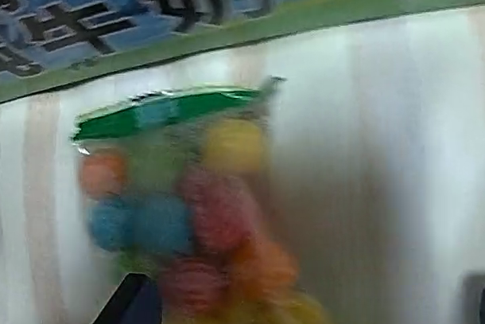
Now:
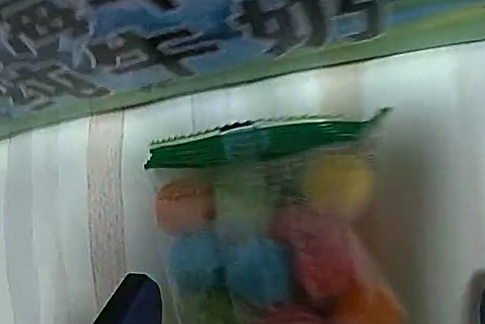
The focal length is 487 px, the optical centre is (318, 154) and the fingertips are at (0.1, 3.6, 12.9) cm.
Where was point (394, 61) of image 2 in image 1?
[293, 39]
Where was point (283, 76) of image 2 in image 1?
[194, 56]
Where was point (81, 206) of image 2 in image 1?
[22, 179]
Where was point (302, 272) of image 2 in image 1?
[199, 224]
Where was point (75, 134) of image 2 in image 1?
[15, 113]
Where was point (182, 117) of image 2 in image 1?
[106, 94]
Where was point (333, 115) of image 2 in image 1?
[234, 85]
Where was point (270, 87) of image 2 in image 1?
[184, 67]
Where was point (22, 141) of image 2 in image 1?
out of view
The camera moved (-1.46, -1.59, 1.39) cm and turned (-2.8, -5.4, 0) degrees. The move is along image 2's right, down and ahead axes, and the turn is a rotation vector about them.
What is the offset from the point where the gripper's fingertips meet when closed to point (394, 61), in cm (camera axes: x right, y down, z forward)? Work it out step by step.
Same point in image 1: (293, 39)
Lens distortion: small
Corrected for the turn = (293, 39) rotated by (2.8, 5.4, 0) degrees = (339, 14)
Disparity in x = 339 - 394 = -55 px
Pixels from centre = 339 - 318 = 21 px
Depth = (focal length * move right - pixels from centre * move ahead) / disparity = (487 * (-1.46) - 21 * 1.39) / (-55) = (-711.02 - 29.19) / (-55) = -740.21 / (-55) = 13.5 cm
Right of the camera = (x - centre x) * depth / focal length = (394 - 318) * 13.5 / 487 = 2.1 cm
Down from the camera = (y - centre y) * depth / focal length = (61 - 154) * 13.5 / 487 = -2.6 cm
From the fingertips = (right, down, depth) - fingertips = (2.1, -2.6, 13.5) - (0.1, 3.6, 12.9) = (2.0, -6.2, 0.6) cm
Between the fingers? no
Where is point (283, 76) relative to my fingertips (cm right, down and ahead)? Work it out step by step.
Same point in image 1: (194, 56)
Lens distortion: small
Corrected for the turn = (194, 56) rotated by (2.8, 5.4, 0) degrees = (241, 33)
Disparity in y = 33 - 76 = -43 px
Pixels from centre = 33 - 154 = -121 px
Depth = (focal length * move down - pixels from centre * move ahead) / disparity = (487 * (-1.59) - (-121) * 1.39) / (-43) = (-774.33 - (-168.19)) / (-43) = -606.14 / (-43) = 14.1 cm
Right of the camera = (x - centre x) * depth / focal length = (283 - 318) * 14.1 / 487 = -1.0 cm
Down from the camera = (y - centre y) * depth / focal length = (76 - 154) * 14.1 / 487 = -2.3 cm
From the fingertips = (right, down, depth) - fingertips = (-1.0, -2.3, 14.1) - (0.1, 3.6, 12.9) = (-1.1, -5.9, 1.2) cm
Between the fingers? no
